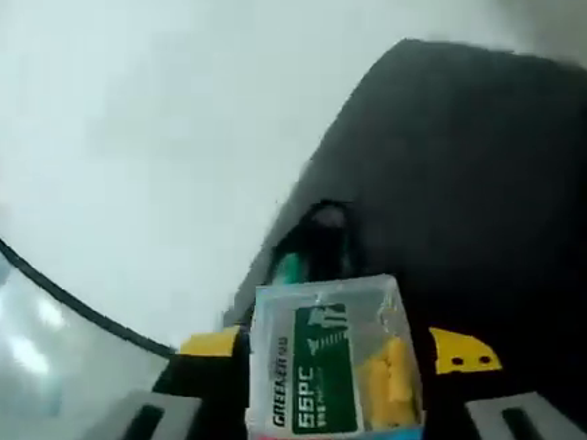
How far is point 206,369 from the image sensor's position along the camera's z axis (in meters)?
0.08

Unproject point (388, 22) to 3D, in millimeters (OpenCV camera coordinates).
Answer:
(140, -315, 355)

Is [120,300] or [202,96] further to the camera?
[120,300]

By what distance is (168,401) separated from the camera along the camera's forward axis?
6.3 cm

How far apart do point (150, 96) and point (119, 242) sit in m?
0.42

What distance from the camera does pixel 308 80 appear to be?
426mm

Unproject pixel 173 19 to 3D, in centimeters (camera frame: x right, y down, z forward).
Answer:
(-22.6, -33.5, 37.1)

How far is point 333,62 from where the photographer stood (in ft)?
1.33

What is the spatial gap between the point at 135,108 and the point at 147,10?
0.19 metres

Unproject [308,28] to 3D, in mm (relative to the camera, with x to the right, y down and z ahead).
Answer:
(14, -300, 376)

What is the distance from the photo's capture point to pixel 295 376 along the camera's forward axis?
7.9 centimetres

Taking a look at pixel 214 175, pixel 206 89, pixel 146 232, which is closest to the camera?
pixel 206 89

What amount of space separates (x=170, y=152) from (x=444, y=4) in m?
0.57

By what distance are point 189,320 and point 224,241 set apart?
0.39m

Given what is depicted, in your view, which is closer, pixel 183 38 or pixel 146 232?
pixel 183 38

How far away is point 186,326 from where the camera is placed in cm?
86.3

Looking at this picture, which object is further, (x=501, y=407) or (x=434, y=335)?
(x=434, y=335)

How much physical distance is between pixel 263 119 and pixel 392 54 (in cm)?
24.4

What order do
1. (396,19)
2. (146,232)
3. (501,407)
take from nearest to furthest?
(501,407) < (396,19) < (146,232)

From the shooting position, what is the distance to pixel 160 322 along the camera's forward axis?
0.87 metres

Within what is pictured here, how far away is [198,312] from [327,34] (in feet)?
2.60

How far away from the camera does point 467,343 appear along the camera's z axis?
79mm

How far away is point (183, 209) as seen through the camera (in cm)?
59.3
